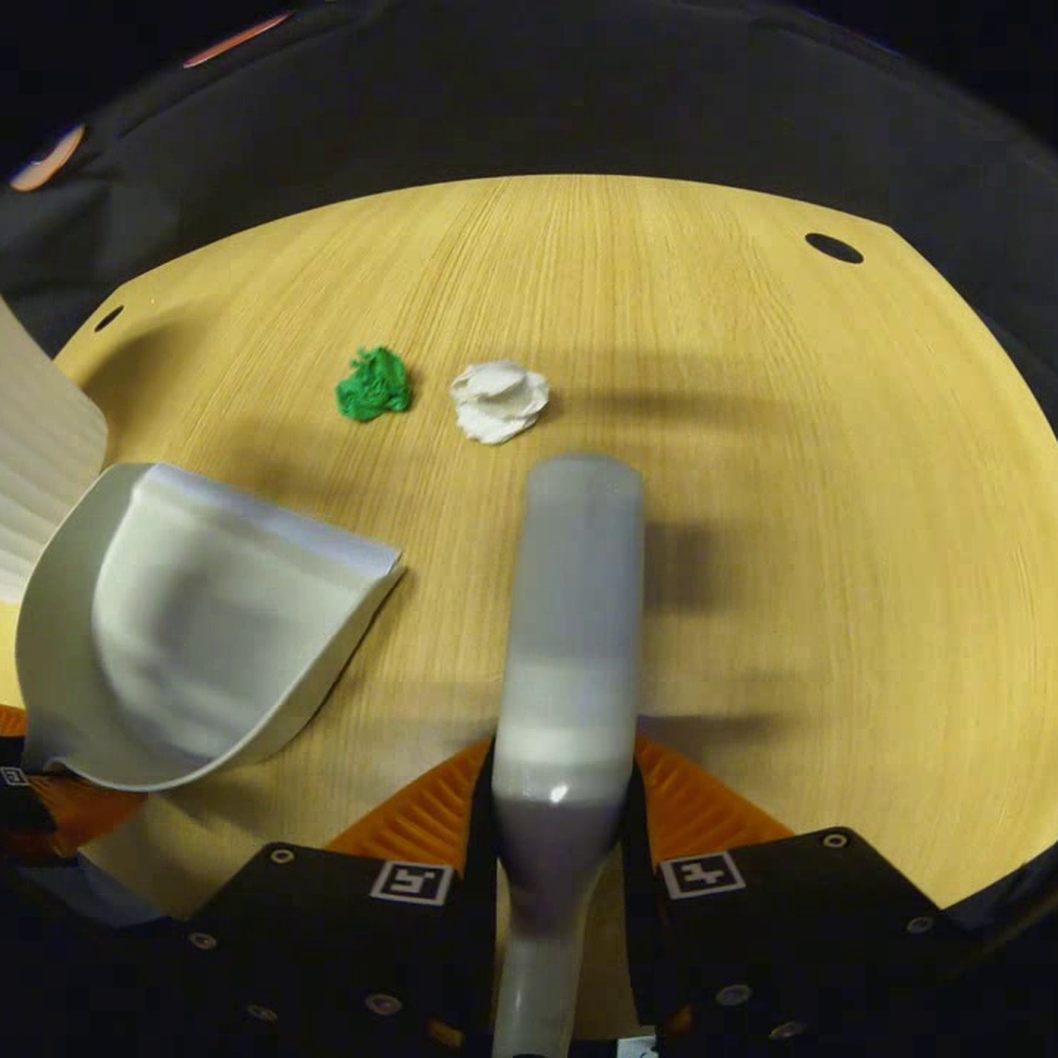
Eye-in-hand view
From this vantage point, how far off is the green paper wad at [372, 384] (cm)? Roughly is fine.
Around 22 cm
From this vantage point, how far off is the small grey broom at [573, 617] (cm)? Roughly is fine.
Around 12 cm
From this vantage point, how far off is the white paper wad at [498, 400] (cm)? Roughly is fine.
Around 20 cm
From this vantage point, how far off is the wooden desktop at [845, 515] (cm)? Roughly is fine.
Around 19 cm
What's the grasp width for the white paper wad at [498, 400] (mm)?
Around 44 mm
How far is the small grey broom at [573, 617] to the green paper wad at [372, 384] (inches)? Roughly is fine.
Around 7 in
